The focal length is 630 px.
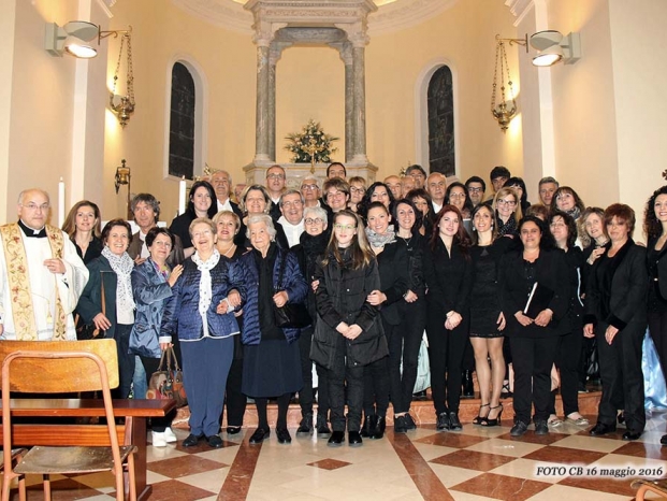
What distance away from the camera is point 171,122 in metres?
11.0

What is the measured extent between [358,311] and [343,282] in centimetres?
21

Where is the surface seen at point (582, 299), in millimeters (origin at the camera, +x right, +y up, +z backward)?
(1871, -367, -4719)

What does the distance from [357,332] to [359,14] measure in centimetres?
804

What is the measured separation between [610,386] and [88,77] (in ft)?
20.2

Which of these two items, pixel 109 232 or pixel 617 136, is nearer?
pixel 109 232

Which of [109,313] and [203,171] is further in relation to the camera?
[203,171]

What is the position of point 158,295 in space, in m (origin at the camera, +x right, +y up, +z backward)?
(-1.13, -0.29, -4.06)

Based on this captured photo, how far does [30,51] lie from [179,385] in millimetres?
3894

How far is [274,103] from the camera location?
1064 centimetres

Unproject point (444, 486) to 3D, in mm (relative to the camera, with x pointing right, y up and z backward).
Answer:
(533, -1136, -3032)

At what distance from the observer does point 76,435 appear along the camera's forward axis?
9.19ft

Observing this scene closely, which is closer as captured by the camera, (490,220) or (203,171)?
(490,220)

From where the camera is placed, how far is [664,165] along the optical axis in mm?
5872

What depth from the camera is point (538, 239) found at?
430 centimetres

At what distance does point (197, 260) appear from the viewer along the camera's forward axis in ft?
13.2

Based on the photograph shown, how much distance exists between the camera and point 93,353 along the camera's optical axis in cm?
235

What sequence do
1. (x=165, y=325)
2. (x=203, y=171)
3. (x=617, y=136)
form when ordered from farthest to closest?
1. (x=203, y=171)
2. (x=617, y=136)
3. (x=165, y=325)

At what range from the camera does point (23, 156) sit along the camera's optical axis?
5.65 metres

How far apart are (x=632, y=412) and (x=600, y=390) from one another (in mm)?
1015

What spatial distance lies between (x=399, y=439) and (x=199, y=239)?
1801 mm

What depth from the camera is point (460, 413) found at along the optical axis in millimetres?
4623

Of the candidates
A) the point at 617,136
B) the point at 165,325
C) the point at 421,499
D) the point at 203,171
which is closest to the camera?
the point at 421,499
